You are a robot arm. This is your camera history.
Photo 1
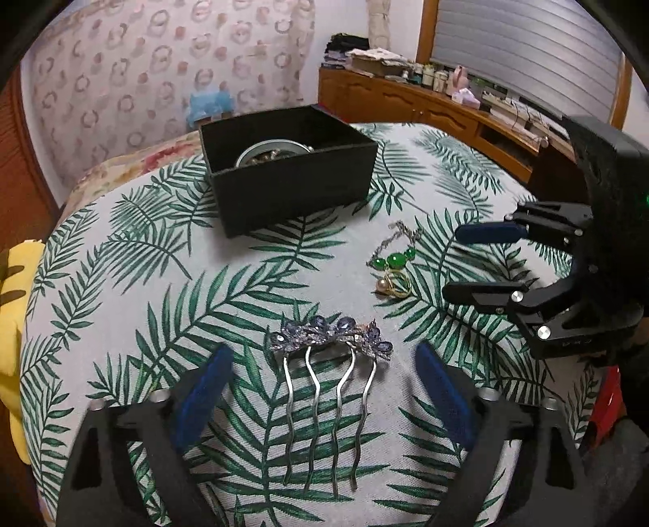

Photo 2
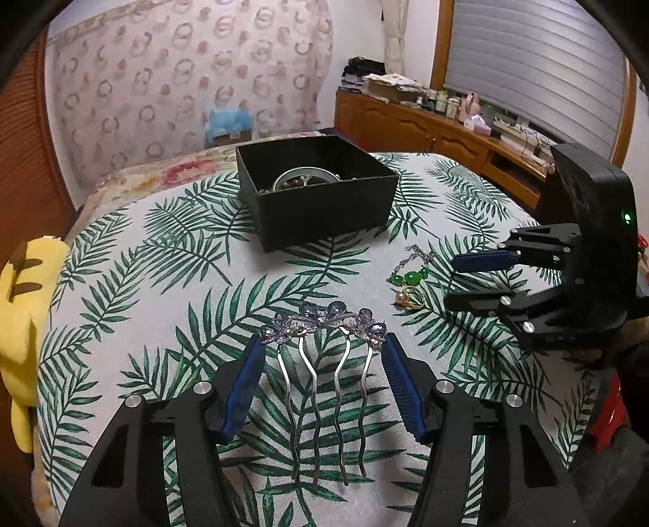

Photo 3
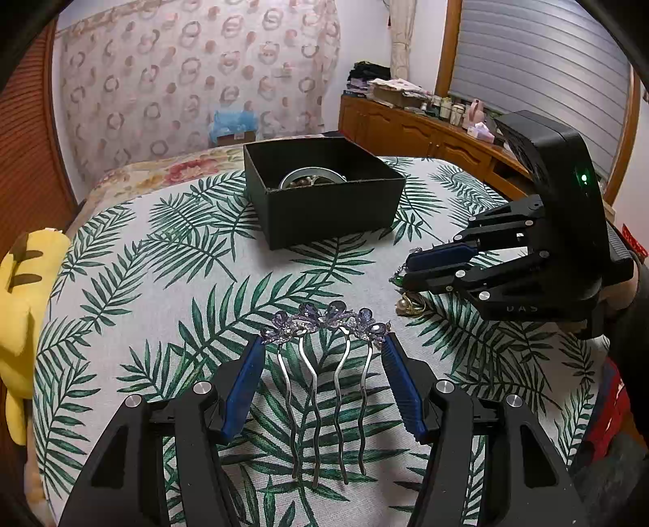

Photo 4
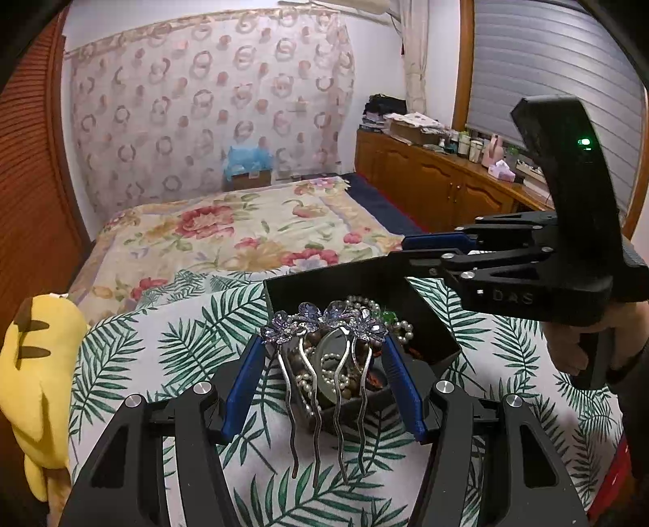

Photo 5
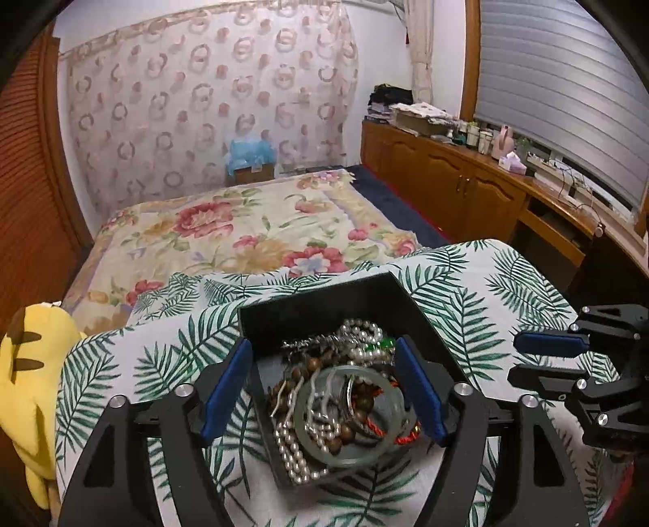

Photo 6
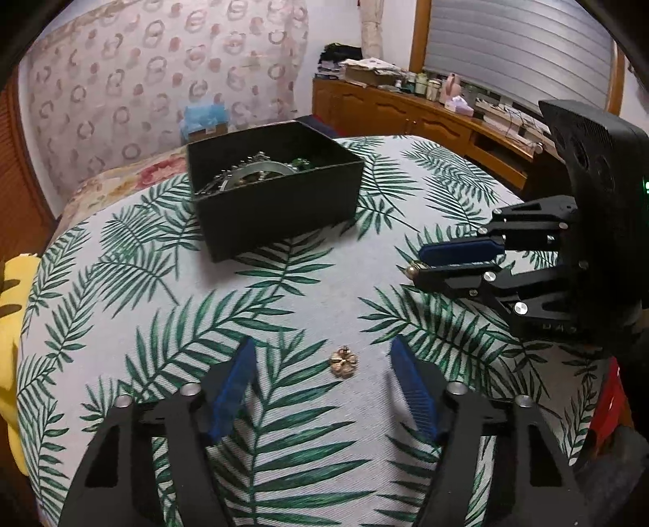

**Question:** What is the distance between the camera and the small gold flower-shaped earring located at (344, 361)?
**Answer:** 13.0 centimeters

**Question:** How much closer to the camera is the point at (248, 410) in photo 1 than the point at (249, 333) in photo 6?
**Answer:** 3.3 centimeters

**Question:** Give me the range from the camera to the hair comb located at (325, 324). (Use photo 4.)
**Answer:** 12.1 centimeters

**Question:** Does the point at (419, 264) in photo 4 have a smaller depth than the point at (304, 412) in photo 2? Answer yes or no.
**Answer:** no

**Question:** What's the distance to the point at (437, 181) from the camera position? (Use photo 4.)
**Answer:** 138.5 centimeters

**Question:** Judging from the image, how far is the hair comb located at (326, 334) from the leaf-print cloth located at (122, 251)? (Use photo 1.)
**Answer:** 18.9 centimeters

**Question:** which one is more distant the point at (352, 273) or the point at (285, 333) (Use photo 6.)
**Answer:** the point at (352, 273)

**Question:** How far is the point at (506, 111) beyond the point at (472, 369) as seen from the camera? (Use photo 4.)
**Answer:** 87.5 centimeters

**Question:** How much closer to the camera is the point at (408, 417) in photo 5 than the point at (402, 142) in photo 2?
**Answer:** 130.8 centimeters

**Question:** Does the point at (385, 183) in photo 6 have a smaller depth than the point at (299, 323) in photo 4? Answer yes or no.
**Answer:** no

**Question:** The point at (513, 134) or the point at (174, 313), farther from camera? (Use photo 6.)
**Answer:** the point at (513, 134)

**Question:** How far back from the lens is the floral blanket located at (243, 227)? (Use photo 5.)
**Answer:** 89.3 centimeters

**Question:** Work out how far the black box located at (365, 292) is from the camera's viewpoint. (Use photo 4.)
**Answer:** 26.9 centimeters

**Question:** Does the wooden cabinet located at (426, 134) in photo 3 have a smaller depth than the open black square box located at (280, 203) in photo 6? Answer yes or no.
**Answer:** no

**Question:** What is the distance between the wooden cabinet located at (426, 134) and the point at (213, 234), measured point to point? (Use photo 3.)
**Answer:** 157.2 centimeters

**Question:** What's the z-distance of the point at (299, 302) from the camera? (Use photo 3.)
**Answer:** 17.5 centimeters

